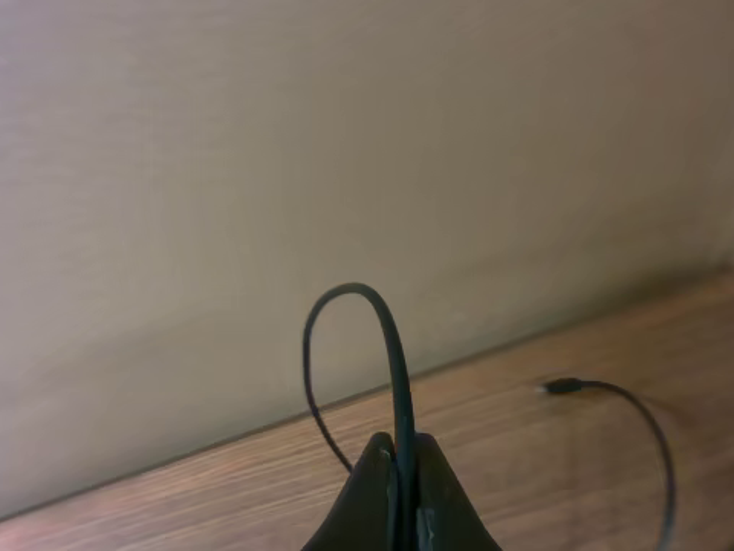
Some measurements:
distance the spot at (x=526, y=320) to the pale wall at (x=303, y=153): 21.8 centimeters
nearest pick (the spot at (x=421, y=135), the spot at (x=526, y=320)): The spot at (x=421, y=135)
distance camera to the spot at (x=630, y=121): 27.8 centimeters
distance from camera to the spot at (x=193, y=97): 21.5 centimeters
depth reading for the pale wall at (x=303, y=153): 24.3 centimeters
lens-to-spot at (x=386, y=498) distance: 6.6 centimeters
the spot at (x=691, y=430) to the spot at (x=630, y=121) straight line: 19.5 centimeters
